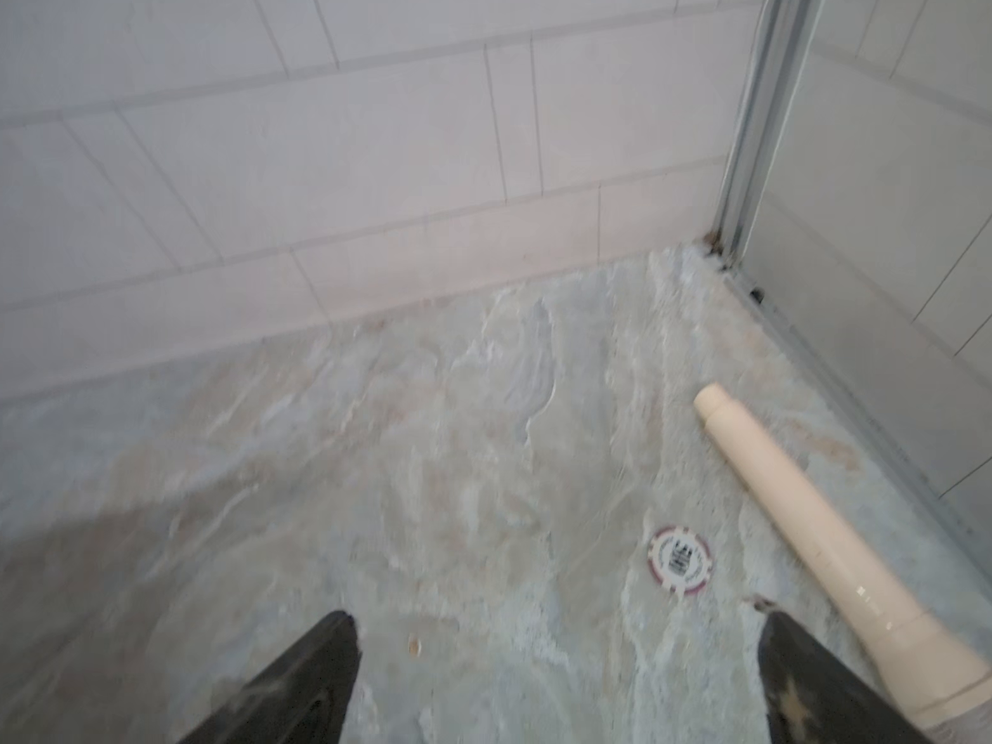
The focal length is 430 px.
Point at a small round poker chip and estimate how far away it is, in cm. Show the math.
Position in the image: (678, 560)
Edge pixels: (652, 573), (707, 546)
Span in pixels = √((707 - 652)² + (573 - 546)²) = 61 px
True span ≈ 4.0 cm
Distance from the camera = focal length · true span / span in pixels = 430 · 4.0 / 61 = 28.2 cm
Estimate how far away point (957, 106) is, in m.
0.272
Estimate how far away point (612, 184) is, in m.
0.443
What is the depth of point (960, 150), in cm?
27.6
